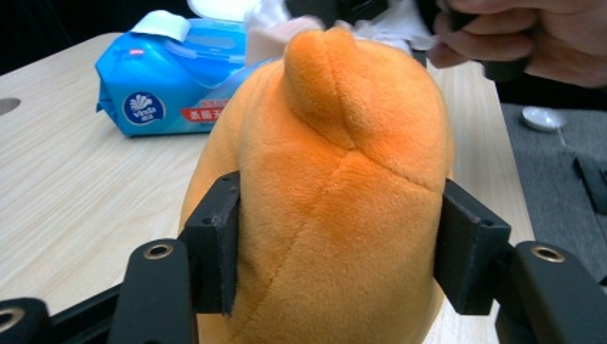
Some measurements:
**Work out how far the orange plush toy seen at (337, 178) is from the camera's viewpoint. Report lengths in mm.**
73 mm

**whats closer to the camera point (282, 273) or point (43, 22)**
point (282, 273)

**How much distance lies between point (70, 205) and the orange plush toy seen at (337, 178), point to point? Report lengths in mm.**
233 mm

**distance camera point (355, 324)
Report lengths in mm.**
72 mm

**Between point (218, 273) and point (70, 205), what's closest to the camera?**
point (218, 273)

